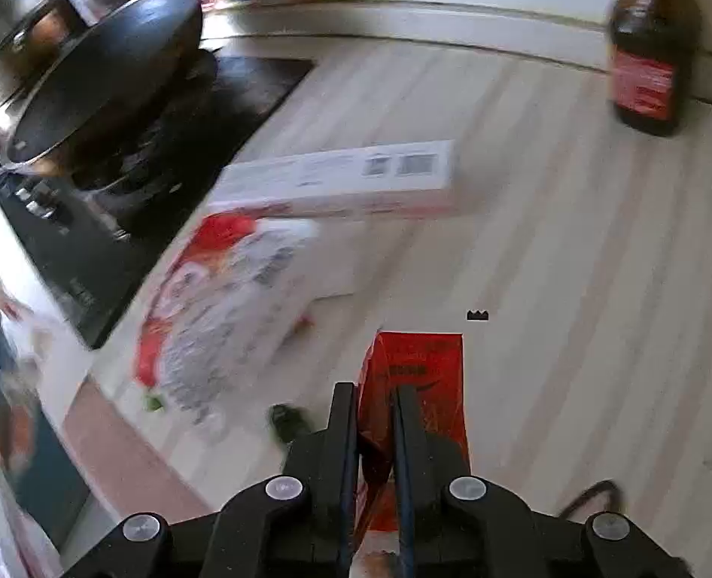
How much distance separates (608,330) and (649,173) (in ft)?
0.450

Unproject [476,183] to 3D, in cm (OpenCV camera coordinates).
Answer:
(9.3, -8.2, 34.9)

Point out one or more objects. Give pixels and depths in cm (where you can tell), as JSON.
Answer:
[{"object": "red-and-white plastic bag", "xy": [220, 310], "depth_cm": 30.4}, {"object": "red wrapper", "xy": [424, 381]}, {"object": "long white box", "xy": [348, 182], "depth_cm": 36.1}, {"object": "wok", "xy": [107, 69], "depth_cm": 52.2}, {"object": "dark sauce bottle", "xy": [649, 24], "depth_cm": 23.6}]

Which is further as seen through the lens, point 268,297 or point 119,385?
point 119,385

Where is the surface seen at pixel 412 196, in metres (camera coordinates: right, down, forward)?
(0.041, -0.069, 0.341)

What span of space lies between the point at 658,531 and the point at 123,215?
22.74 inches

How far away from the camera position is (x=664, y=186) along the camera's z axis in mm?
290

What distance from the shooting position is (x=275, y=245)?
320 mm

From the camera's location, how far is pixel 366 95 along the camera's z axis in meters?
0.443

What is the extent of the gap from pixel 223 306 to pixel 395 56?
33.5cm

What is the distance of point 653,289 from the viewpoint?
0.864 feet

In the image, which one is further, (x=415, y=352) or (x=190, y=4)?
(x=190, y=4)

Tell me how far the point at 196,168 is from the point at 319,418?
0.317m

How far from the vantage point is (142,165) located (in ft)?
1.516

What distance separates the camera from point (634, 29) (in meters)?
0.245

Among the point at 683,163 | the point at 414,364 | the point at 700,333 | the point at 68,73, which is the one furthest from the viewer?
the point at 68,73

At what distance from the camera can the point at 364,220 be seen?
36.1cm

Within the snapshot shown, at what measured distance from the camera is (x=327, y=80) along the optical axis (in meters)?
0.479
